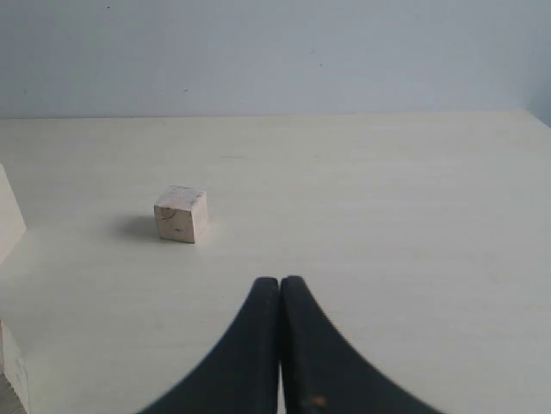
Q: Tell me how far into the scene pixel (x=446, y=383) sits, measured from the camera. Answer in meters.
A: That's 0.291 meters.
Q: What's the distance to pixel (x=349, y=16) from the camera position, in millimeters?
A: Estimated at 591 millimeters.
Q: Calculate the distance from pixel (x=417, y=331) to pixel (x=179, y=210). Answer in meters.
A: Roughly 0.229 meters in a straight line.
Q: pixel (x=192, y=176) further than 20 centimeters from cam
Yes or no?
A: Yes.
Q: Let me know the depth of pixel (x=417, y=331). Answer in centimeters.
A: Its depth is about 32.6 centimeters.
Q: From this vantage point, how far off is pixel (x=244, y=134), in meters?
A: Roughly 0.620 meters.
